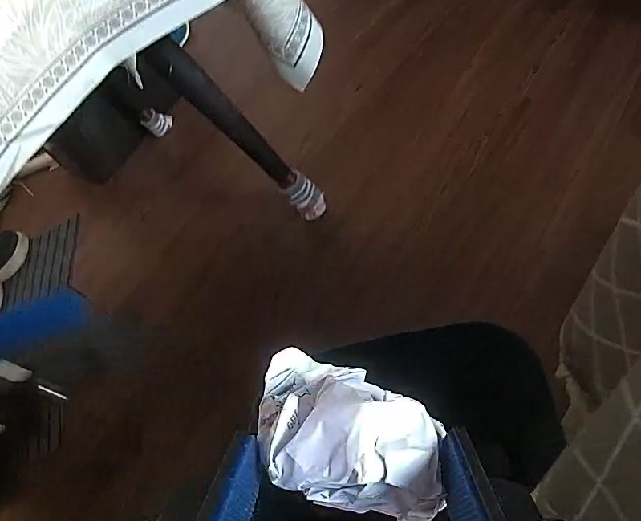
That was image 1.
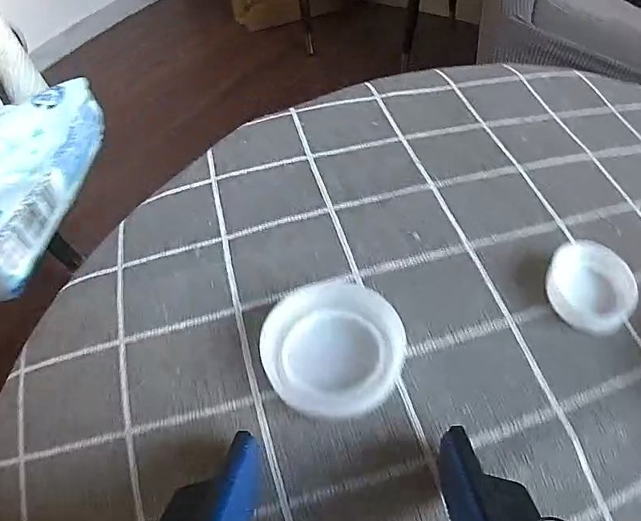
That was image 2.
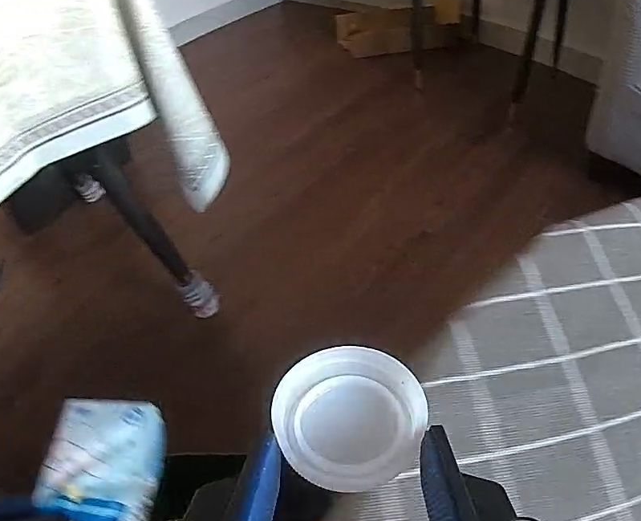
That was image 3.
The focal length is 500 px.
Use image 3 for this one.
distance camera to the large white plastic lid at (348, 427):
12.1 cm
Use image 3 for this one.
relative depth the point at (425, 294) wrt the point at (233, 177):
-29.1 cm
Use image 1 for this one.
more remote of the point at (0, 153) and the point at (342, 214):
The point at (342, 214)
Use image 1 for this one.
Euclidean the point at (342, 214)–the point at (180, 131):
53.0 cm
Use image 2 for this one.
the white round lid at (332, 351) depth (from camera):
14.1 cm
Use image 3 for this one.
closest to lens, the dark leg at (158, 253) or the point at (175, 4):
The dark leg at (158, 253)
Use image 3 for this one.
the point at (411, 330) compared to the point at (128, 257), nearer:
The point at (411, 330)
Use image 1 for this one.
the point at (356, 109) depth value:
94.4 cm
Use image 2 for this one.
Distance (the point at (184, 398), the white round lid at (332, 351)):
4.6 cm
